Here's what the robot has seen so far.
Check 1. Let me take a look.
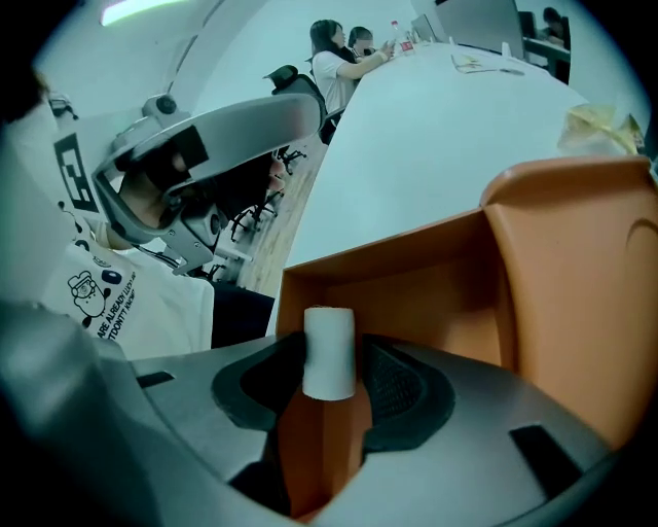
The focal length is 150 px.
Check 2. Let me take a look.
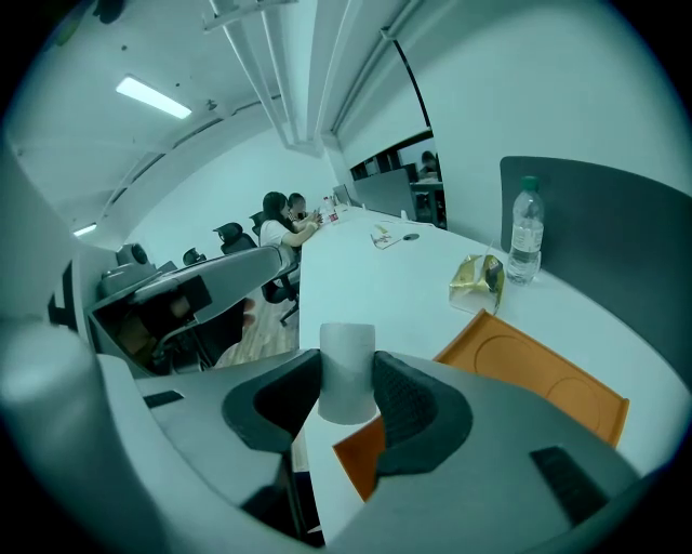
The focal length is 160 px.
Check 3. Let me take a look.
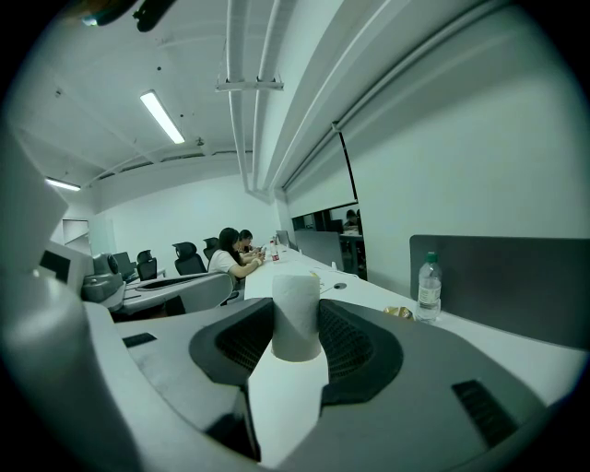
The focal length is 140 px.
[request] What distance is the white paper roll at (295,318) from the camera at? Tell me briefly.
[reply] Approximately 0.097 metres.
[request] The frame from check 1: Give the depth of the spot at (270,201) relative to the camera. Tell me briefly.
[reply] Maybe 2.262 metres.
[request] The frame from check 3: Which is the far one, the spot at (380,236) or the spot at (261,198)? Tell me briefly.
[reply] It's the spot at (261,198).
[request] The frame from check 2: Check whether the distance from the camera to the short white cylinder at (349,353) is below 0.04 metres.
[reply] no
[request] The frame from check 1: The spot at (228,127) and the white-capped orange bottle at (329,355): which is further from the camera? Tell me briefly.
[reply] My answer is the white-capped orange bottle at (329,355).
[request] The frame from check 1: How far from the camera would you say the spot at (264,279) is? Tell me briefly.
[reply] It's 1.586 metres away.
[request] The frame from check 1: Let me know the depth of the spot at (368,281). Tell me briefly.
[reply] It's 0.136 metres away.
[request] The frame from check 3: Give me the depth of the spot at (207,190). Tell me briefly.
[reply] 3.014 metres or so.
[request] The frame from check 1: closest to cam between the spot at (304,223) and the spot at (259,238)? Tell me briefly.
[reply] That would be the spot at (304,223).
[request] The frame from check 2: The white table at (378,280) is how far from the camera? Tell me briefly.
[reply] Close to 0.464 metres.
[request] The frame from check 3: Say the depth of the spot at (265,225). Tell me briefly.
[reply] Depth: 3.319 metres.
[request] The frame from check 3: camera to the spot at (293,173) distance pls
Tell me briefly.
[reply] That's 1.867 metres.
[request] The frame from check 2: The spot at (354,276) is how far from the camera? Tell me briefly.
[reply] Its depth is about 0.535 metres.
